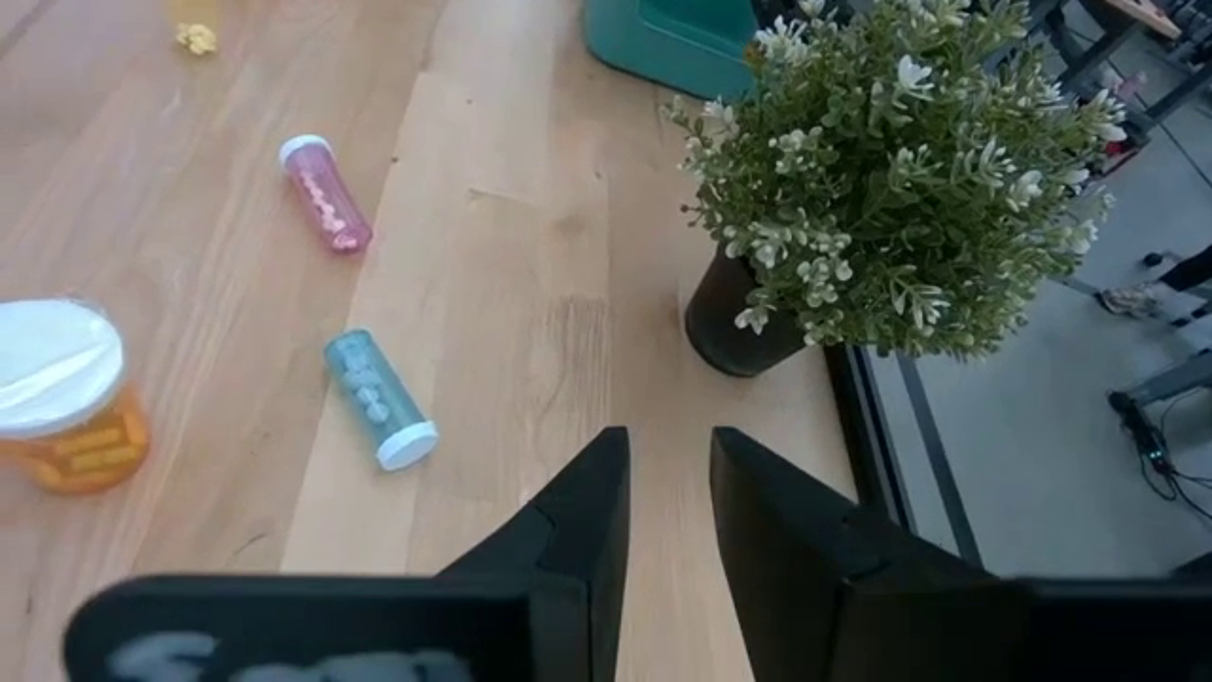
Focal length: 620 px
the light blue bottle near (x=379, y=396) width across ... 1 inch.
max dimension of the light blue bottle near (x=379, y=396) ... 3 inches.
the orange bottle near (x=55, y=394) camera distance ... 7 inches.
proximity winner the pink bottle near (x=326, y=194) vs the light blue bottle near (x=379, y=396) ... The light blue bottle.
